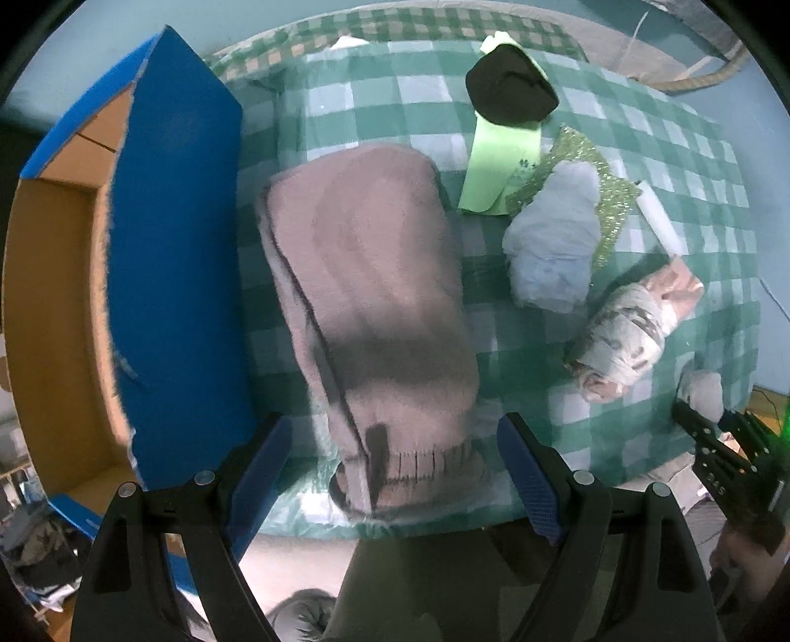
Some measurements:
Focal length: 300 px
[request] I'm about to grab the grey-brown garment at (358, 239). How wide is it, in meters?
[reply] 0.084 meters.
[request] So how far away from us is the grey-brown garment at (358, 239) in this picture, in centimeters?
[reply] 14.1 centimeters.
